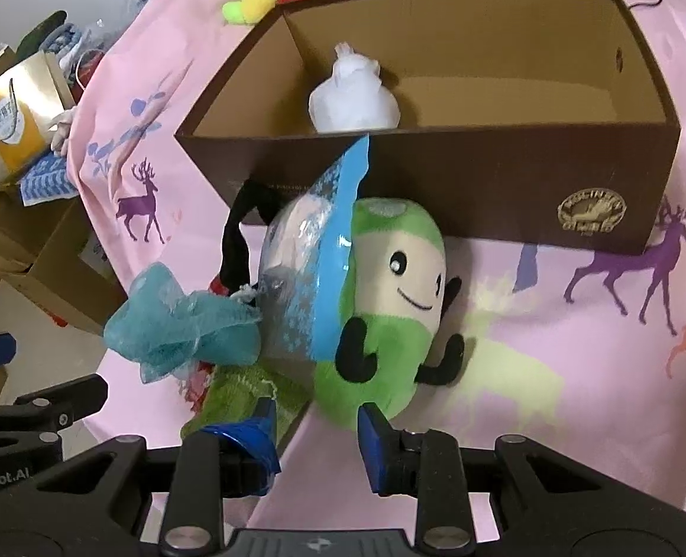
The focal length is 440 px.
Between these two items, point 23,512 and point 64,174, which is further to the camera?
point 64,174

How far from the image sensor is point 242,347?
237 mm

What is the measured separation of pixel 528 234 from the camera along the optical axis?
278 millimetres

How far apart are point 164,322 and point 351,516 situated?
15.2 cm

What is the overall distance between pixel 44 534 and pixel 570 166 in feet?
0.83

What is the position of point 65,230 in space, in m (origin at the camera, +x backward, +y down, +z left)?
(-1.130, -0.156, 0.826)

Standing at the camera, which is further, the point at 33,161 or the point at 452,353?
the point at 33,161

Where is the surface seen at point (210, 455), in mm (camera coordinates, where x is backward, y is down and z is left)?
(-79, 35, 26)

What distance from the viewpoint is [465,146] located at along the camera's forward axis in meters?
0.22

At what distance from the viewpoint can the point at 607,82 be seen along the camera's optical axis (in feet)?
1.10

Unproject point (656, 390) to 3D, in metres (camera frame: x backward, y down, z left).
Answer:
(-0.212, 0.065, -0.192)

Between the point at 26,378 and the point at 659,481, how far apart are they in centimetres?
206.5

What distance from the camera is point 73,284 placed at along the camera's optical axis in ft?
3.89

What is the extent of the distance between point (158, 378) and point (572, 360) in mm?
240

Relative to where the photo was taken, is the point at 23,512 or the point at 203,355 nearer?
the point at 23,512

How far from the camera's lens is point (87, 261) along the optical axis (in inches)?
47.78

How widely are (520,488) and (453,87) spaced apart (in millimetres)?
413

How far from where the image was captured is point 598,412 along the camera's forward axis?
219 mm

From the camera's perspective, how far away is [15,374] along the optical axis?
155.6 cm

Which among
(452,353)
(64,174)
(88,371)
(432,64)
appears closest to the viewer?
(452,353)

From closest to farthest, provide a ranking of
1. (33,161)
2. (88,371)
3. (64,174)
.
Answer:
(64,174) → (33,161) → (88,371)

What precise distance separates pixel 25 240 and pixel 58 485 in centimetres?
130.3

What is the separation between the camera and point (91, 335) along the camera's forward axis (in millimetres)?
1495
